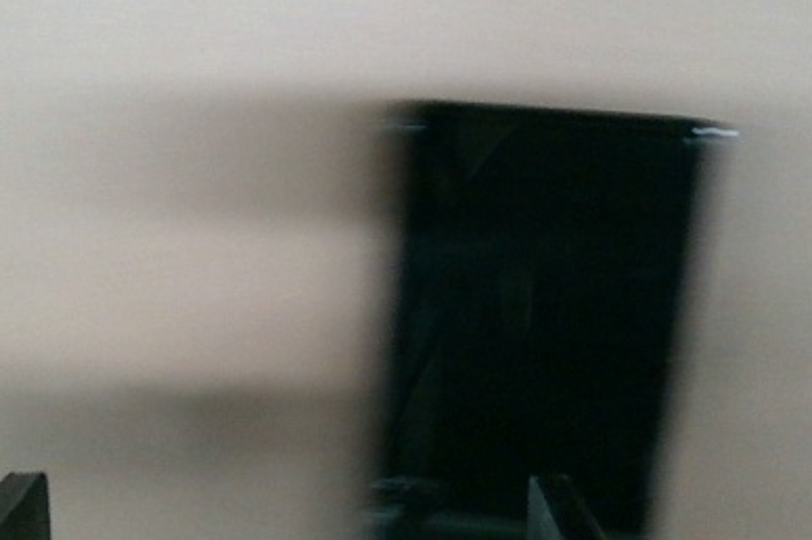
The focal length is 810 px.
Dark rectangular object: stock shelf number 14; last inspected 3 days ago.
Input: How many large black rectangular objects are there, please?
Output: One
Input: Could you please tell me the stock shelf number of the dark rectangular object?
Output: Its stock shelf number is 14.
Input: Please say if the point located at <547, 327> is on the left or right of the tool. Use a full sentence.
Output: The point located at <547, 327> is positioned to the gripper's right.
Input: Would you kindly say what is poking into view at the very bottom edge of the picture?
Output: The gripper's finger tips
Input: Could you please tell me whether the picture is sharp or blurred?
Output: Blurred by motion
